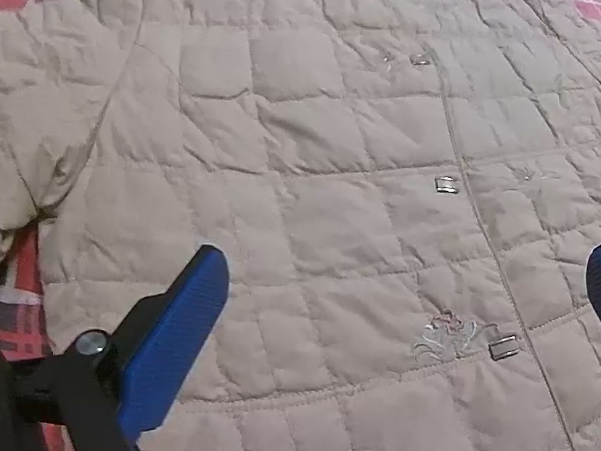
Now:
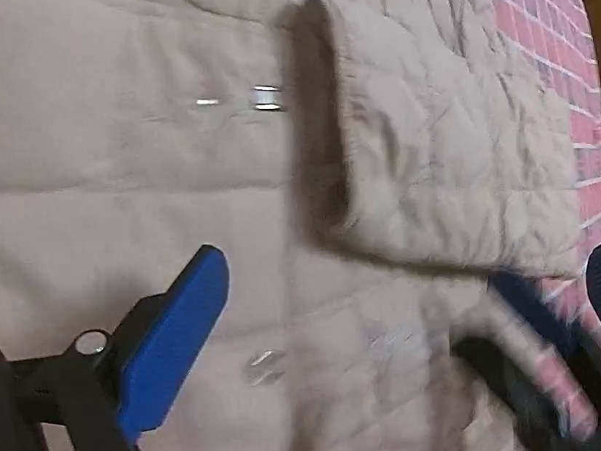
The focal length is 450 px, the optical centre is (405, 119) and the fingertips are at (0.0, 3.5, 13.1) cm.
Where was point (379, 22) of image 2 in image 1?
[479, 24]
